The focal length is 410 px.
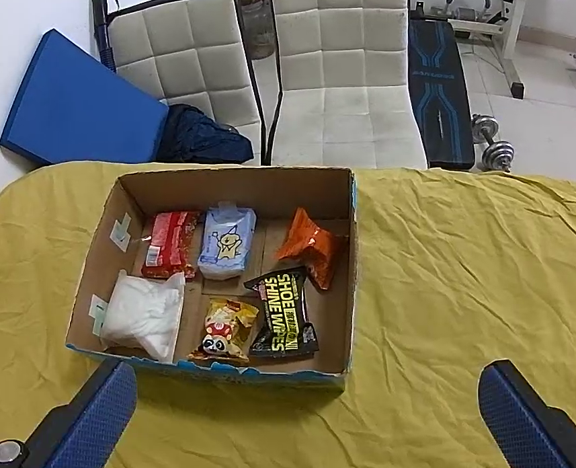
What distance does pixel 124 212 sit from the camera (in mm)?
577

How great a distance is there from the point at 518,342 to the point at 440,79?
1.435 meters

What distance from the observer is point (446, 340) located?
0.493 metres

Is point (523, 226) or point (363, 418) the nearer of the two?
point (363, 418)

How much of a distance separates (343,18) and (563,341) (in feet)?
3.299

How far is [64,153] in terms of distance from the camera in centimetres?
81.7

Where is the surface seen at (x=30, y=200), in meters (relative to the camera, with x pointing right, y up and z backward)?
(-0.499, 0.066, -0.689)

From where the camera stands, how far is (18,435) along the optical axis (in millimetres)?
467

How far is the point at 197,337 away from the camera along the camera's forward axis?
0.535 m

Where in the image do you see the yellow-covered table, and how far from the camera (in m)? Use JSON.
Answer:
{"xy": [478, 326], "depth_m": 0.496}

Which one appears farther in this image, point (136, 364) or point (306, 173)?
point (306, 173)

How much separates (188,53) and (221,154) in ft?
0.990

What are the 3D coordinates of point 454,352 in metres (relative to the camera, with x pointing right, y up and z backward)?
(0.211, -0.151, -0.482)

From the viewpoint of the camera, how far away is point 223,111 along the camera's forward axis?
1.170 metres

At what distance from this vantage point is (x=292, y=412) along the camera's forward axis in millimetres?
470

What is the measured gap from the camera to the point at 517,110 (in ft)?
5.627

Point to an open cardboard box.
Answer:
[347,272]

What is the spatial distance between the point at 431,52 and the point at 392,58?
0.699 metres

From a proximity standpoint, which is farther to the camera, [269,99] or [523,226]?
[269,99]
